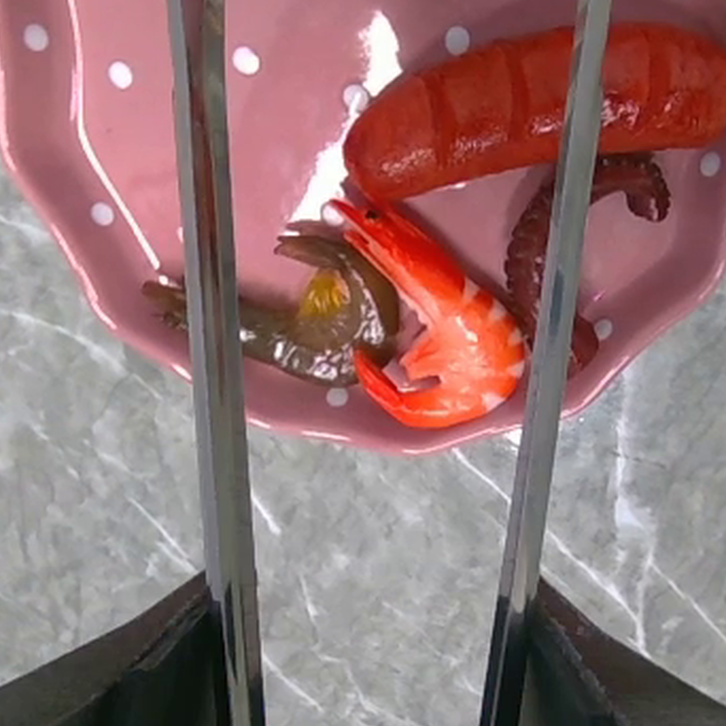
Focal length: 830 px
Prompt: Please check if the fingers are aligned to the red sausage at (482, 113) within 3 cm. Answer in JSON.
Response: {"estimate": false}

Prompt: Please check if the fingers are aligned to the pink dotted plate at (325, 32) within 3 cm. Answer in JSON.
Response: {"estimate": false}

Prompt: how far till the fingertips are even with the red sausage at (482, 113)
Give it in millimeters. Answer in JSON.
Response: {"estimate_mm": 102}

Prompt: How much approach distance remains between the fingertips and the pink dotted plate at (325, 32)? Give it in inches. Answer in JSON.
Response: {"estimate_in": 5.3}

